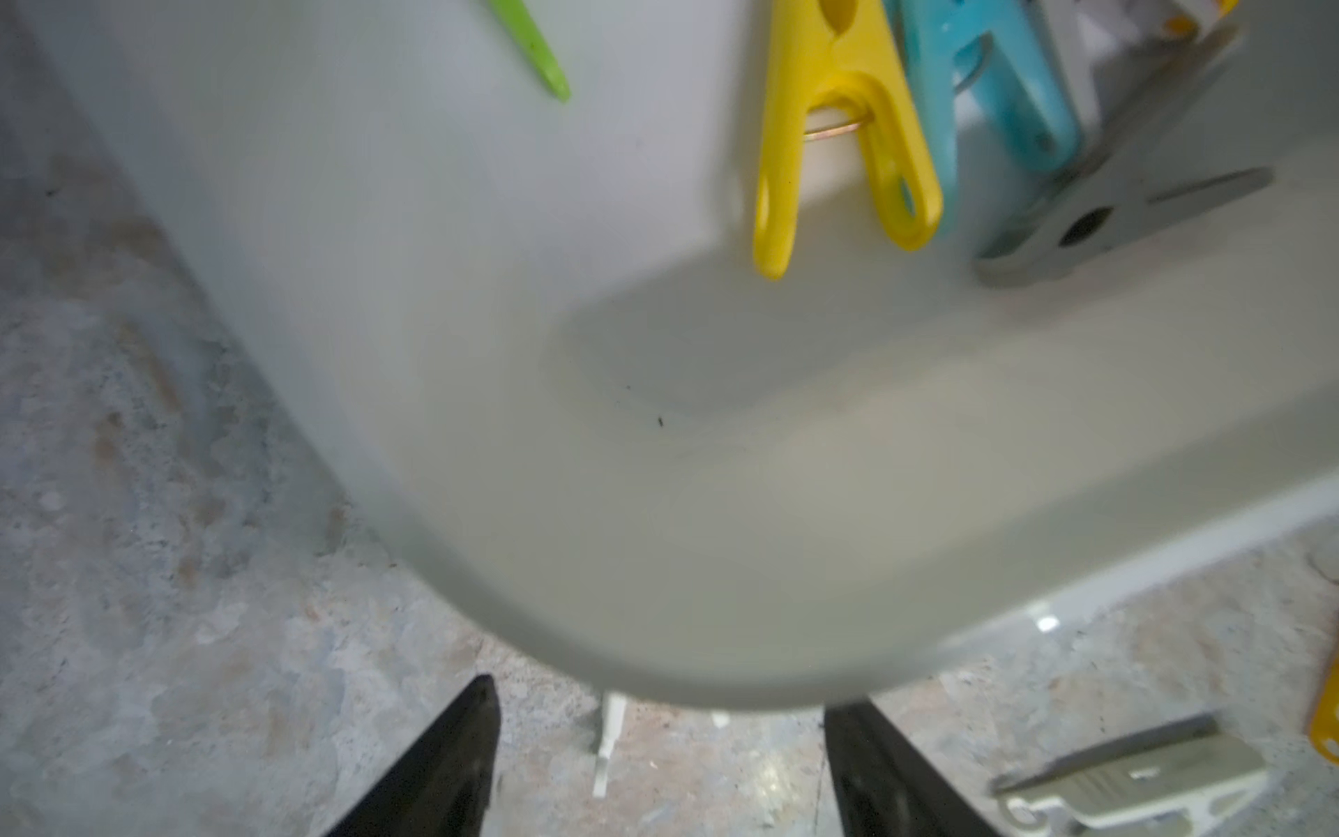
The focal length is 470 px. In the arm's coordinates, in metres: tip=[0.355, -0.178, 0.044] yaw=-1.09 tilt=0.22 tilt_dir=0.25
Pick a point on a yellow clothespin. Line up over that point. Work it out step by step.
Yellow clothespin: pixel (834, 65)
Going straight down, the gripper lands at: (654, 590)
Error right in the picture ≈ 0.035 m
Error up in the picture ≈ 0.112 m
Picture right, in the arm's axes = (cos(yaw), sin(yaw)) = (cos(-1.09), sin(-1.09)) = (0.462, -0.887)
Picture up, in the arm's axes = (-sin(yaw), cos(yaw)) = (0.887, 0.462)
Move = error right × picture right + error up × picture up = 0.035 × (0.462, -0.887) + 0.112 × (0.887, 0.462) = (0.116, 0.021) m
New position = tip + move = (0.355, -0.178) + (0.116, 0.021) = (0.471, -0.157) m
Length of the move = √(0.116² + 0.021²) = 0.118 m
Lined up to begin with (within 0.02 m)? 0.118 ≥ 0.02, so no
